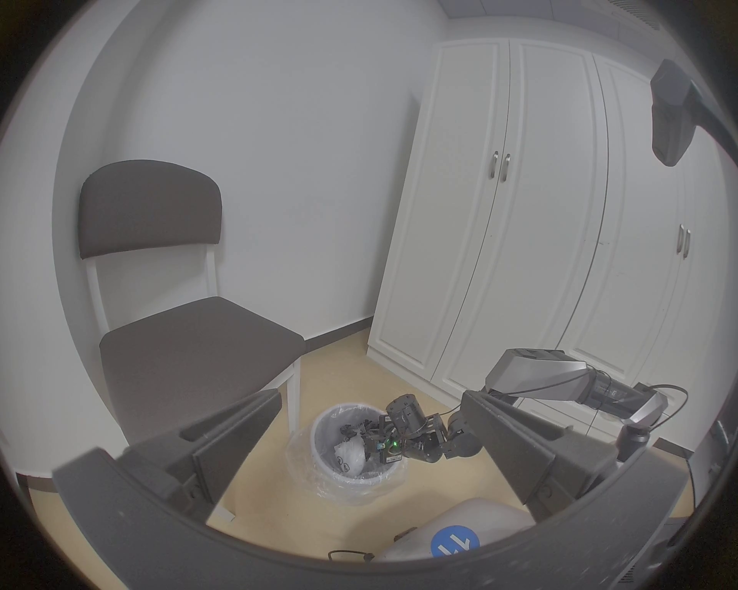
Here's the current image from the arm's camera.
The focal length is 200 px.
> Now determine: the spot at (424, 236) or the spot at (392, 178), which is farther from the camera? Answer in a sentence.
That's the spot at (392, 178).
> From where this photo was taken, how far away is the spot at (401, 194), in m? Tell me briefly.
1.192 m or so.
> Using depth, how far is the spot at (313, 362) from the spot at (442, 280), in m? Tell me briefly.
About 0.760 m apart.
